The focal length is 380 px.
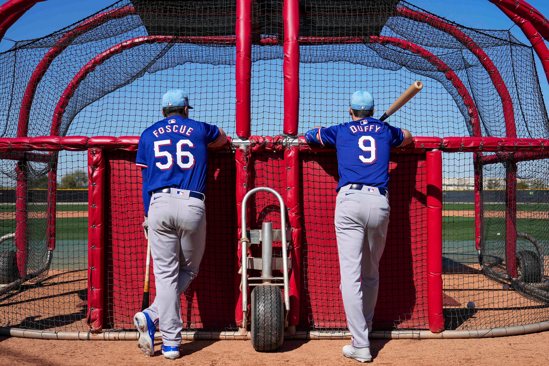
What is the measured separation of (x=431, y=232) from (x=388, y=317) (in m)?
1.00

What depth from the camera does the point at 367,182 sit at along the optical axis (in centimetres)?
325

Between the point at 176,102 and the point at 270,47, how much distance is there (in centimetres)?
314

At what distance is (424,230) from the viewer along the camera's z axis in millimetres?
3916

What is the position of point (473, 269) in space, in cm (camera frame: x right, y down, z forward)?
(287, 125, 543)

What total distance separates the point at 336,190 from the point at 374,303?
1089 mm

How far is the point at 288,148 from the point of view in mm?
3721

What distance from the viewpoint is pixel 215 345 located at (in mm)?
3500

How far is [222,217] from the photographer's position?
3.89m

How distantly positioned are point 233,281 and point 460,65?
5.48 meters

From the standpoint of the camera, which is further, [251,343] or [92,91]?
[92,91]

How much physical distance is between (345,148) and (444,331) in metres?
2.13

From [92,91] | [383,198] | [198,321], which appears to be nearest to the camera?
[383,198]

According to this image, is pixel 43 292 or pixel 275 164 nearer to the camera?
pixel 275 164

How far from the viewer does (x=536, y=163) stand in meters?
5.18

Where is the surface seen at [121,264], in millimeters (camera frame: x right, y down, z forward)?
(-1579, 843, 3871)

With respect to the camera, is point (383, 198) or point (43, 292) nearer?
point (383, 198)

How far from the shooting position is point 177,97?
342cm

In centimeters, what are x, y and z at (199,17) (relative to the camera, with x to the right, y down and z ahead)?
(-109, -243, 550)

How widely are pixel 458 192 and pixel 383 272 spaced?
72.0ft

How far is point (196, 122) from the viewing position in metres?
3.34

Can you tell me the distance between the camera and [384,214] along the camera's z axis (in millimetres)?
3232

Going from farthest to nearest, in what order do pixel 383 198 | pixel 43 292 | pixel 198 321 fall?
pixel 43 292 > pixel 198 321 > pixel 383 198
